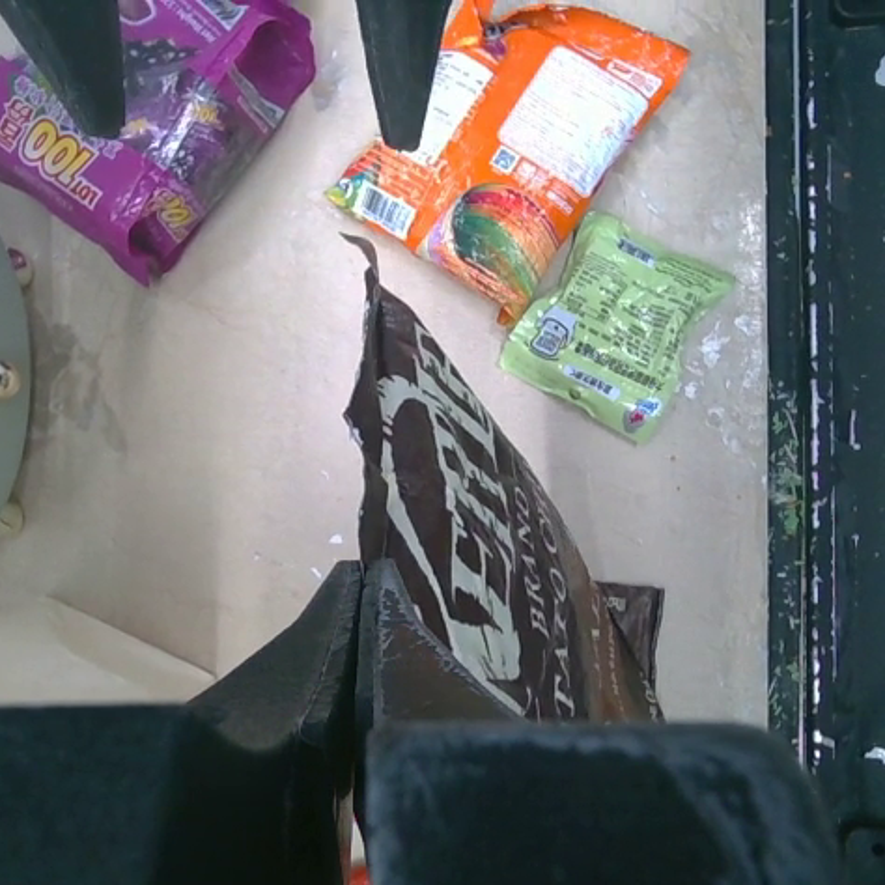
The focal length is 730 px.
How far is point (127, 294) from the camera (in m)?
0.44
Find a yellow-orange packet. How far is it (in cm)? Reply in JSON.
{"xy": [547, 88], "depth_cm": 37.8}
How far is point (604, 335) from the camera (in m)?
0.38
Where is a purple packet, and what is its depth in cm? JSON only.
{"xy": [219, 70], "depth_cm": 37.3}
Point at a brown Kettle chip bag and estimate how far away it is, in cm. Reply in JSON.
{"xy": [477, 540], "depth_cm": 18.2}
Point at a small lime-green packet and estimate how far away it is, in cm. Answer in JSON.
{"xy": [602, 340], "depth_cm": 38.4}
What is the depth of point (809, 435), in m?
0.38
